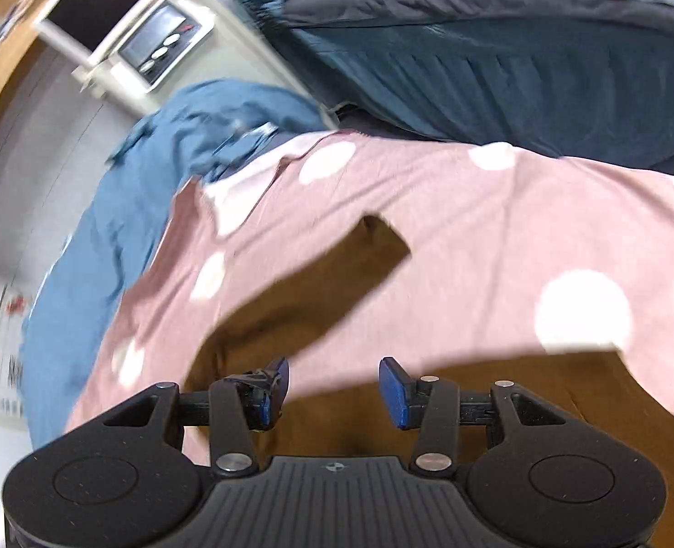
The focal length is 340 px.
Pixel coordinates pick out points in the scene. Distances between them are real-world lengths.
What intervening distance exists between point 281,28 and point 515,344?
4.077ft

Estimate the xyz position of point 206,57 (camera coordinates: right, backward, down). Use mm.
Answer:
(-337, -699, -560)

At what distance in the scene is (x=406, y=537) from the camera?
0.123ft

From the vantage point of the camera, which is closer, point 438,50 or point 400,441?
point 400,441

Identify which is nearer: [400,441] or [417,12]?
[400,441]

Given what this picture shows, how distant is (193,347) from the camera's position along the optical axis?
1.267 ft

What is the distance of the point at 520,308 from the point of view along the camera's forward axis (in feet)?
0.732

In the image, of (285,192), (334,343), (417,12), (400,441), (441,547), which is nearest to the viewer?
(441,547)

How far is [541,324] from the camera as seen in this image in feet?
0.688

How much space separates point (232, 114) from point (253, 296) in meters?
0.352

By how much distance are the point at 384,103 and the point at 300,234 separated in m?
0.908

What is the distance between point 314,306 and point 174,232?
28.1 centimetres

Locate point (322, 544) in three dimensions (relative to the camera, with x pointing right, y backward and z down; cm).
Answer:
(-0.2, -3.7, 3.8)

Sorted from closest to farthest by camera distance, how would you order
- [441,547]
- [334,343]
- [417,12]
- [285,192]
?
[441,547] < [334,343] < [285,192] < [417,12]

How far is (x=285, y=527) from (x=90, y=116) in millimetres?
1309

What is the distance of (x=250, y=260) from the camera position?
1.297 ft

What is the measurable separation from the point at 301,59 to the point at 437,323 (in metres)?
1.212

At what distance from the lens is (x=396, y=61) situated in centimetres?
84.7

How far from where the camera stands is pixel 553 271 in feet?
0.720

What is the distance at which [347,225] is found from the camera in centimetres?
34.2

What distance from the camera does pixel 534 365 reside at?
0.658 feet

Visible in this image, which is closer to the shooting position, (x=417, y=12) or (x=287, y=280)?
(x=287, y=280)

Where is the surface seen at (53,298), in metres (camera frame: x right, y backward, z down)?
(-0.522, -0.462, 0.041)
